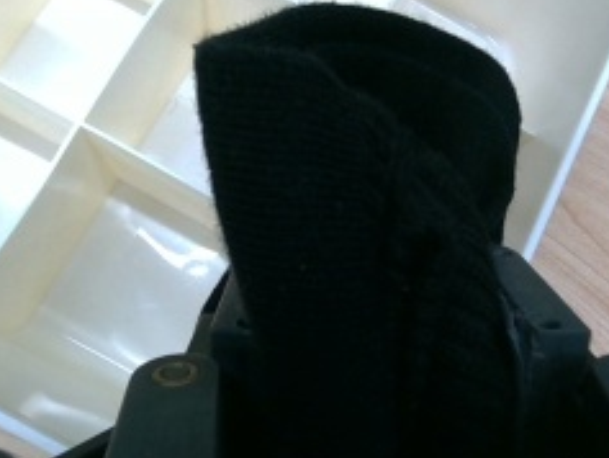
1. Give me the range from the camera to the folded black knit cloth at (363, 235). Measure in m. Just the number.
0.062
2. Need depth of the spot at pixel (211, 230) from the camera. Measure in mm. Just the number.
198
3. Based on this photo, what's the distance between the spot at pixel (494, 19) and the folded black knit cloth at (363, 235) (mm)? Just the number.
186
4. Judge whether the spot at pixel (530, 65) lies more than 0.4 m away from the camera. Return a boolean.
False
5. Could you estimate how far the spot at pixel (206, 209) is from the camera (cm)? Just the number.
16.9
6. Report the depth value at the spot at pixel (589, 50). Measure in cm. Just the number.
16.3
